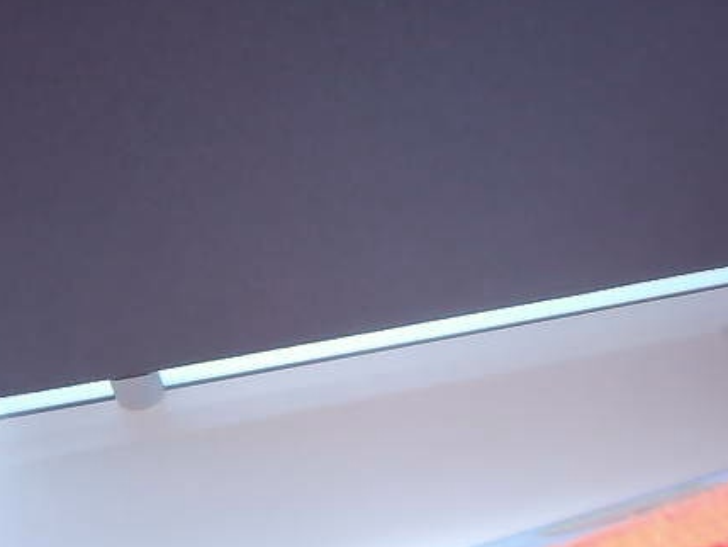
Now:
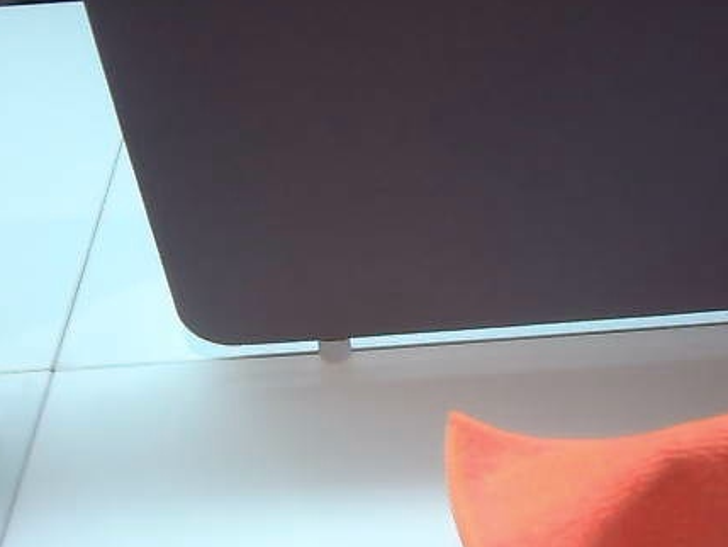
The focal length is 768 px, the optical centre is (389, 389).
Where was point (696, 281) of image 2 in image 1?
[627, 238]
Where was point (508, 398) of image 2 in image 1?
[392, 430]
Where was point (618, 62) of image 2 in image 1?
out of view
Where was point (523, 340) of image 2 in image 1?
[406, 347]
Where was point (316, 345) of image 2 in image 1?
[109, 387]
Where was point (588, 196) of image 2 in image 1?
[464, 120]
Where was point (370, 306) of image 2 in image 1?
[172, 320]
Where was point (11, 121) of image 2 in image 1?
out of view
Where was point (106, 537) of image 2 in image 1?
out of view
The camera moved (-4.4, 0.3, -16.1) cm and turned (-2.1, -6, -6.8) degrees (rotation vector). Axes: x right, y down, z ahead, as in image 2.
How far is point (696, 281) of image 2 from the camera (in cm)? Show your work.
Match in image 1: (627, 238)
Lens distortion: small
Without the rotation = (627, 238) rotated by (2.1, 6, 6.8) degrees = (740, 237)
Disparity in x = 740 - 696 = 44 px
Pixels from centre = 740 - 389 = 351 px
Depth = (focal length * move right - pixels from centre * move ahead) / disparity = (768 * (-4.4) - 351 * (-16.1)) / 44 = (-3379.2 - (-5651.1)) / 44 = 2271.9 / 44 = 51.6 cm
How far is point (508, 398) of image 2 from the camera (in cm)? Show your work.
Match in image 1: (392, 430)
Lens distortion: small
Without the rotation = (392, 430) rotated by (2.1, 6, 6.8) degrees = (469, 407)
Disparity in x = 469 - 508 = -39 px
Pixels from centre = 469 - 389 = 80 px
Depth = (focal length * move right - pixels from centre * move ahead) / disparity = (768 * (-4.4) - 80 * (-16.1)) / (-39) = (-3379.2 - (-1288)) / (-39) = -2091.2 / (-39) = 53.6 cm
